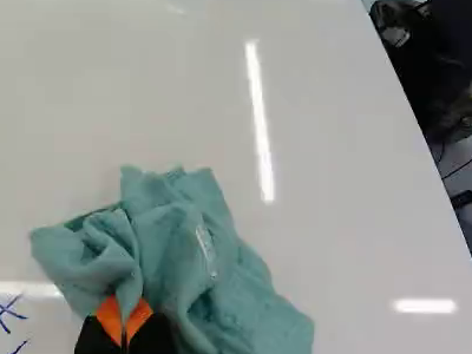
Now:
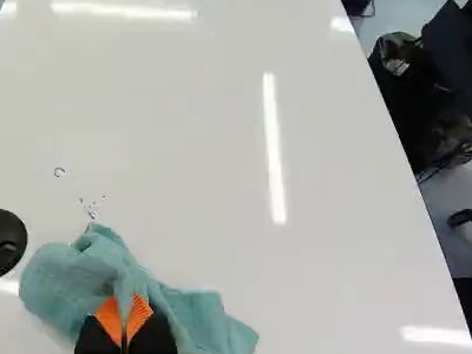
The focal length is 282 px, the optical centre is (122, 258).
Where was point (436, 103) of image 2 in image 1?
[438, 75]
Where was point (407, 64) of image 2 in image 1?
[408, 34]
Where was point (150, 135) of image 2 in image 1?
[93, 183]
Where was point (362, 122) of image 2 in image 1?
[391, 142]
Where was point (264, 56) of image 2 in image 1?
[251, 47]
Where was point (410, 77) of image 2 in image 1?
[411, 47]
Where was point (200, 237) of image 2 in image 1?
hidden
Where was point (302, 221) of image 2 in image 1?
[317, 312]
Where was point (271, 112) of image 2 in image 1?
[265, 135]
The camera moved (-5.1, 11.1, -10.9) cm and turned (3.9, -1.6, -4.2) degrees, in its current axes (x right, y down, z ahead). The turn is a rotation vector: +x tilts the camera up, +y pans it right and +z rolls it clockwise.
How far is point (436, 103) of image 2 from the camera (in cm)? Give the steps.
Match in image 1: (438, 75)
Lens distortion: too large to triangulate
Depth ≈ 100.4 cm
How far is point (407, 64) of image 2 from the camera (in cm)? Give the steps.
Match in image 1: (408, 34)
Lens distortion: too large to triangulate
Depth ≈ 94.8 cm
